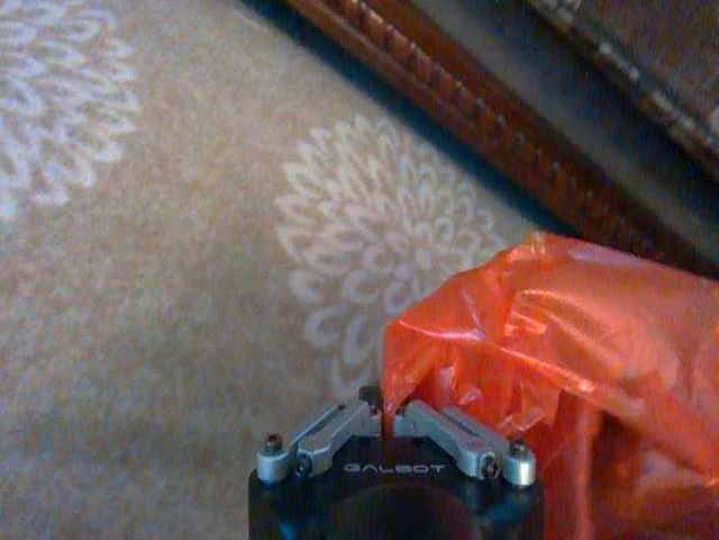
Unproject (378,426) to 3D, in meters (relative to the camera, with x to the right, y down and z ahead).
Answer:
(0.006, 0.049, 0.156)

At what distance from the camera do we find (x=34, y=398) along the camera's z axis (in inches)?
10.77

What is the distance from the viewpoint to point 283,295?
408 millimetres

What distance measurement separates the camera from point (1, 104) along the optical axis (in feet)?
1.149

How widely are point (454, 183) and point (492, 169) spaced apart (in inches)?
5.52

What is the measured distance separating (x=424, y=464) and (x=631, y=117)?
61.8 cm

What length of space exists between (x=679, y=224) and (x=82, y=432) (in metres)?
0.879

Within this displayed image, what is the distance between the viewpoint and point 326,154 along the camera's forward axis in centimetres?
53.1

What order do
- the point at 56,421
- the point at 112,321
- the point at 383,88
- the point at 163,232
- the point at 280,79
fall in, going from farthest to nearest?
1. the point at 383,88
2. the point at 280,79
3. the point at 163,232
4. the point at 112,321
5. the point at 56,421

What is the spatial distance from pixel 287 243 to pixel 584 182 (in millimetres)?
509

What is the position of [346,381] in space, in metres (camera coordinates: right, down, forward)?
(-0.020, 0.088, 0.402)

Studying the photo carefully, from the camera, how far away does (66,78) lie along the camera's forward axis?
392 millimetres

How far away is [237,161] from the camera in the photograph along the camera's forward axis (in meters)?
0.452

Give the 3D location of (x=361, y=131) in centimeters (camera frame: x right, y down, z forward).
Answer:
(-0.5, -17.4, 59.0)

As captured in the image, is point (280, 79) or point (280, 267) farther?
point (280, 79)

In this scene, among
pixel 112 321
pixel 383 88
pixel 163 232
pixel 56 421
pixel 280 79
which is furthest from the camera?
pixel 383 88

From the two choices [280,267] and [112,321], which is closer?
[112,321]

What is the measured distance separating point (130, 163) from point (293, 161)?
190mm

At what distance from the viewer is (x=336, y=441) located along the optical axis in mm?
133

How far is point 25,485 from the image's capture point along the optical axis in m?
0.253

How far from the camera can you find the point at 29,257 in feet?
1.013

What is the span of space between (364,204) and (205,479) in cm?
33.2

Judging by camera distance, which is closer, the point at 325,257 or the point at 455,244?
the point at 325,257
